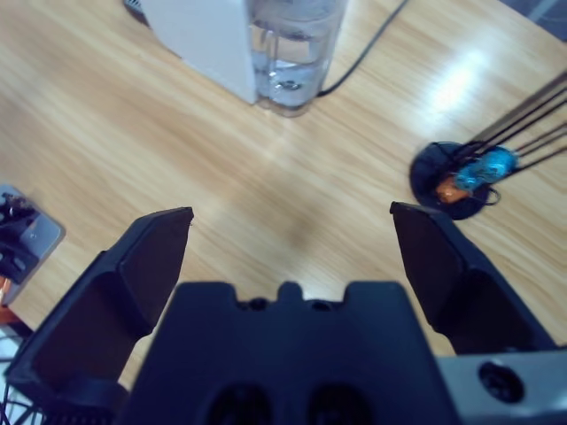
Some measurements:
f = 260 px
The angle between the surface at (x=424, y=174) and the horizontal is 7 degrees.
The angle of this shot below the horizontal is 76 degrees.
